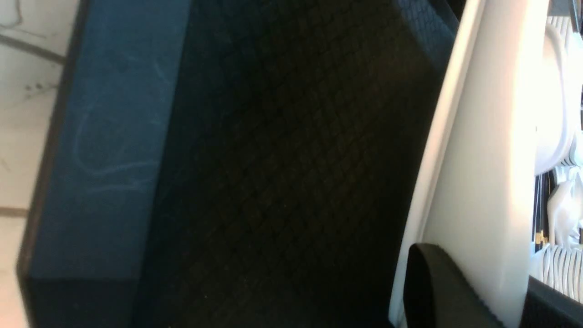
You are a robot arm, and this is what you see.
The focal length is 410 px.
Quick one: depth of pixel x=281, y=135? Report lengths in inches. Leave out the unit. 6.9
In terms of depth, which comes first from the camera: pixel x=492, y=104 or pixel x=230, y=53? pixel x=492, y=104
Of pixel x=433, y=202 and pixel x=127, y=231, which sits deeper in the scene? pixel x=433, y=202
